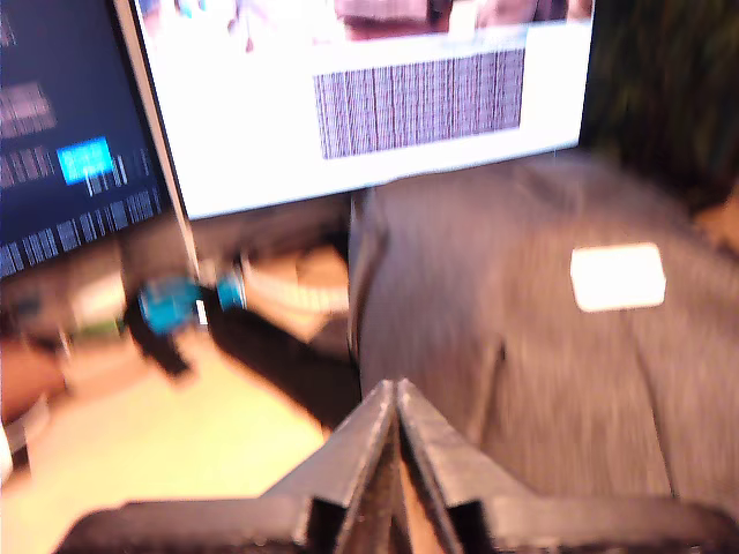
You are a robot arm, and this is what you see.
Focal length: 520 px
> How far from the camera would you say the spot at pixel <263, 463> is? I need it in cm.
42.4 cm from the camera.
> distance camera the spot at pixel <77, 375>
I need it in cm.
It's 51.7 cm away.
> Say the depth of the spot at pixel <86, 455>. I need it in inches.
Around 17.1 in.
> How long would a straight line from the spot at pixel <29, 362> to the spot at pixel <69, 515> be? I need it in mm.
Approximately 148 mm.
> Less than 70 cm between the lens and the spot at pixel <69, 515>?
yes
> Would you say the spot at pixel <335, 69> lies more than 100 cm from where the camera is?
no
